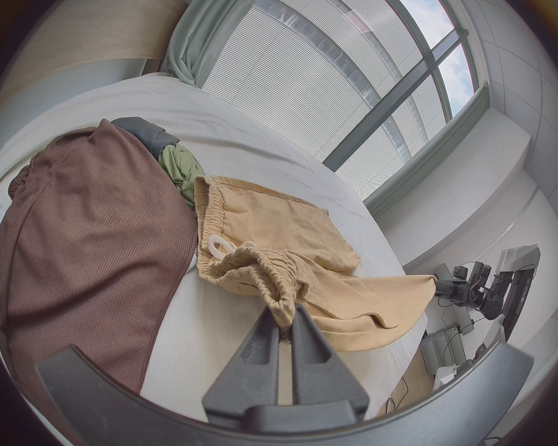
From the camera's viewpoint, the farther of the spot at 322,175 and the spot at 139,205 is the spot at 322,175.
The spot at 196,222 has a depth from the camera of 21.8 centimeters.
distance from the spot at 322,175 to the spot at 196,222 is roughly 91.2 centimeters
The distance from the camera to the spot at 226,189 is 25.8 centimeters.
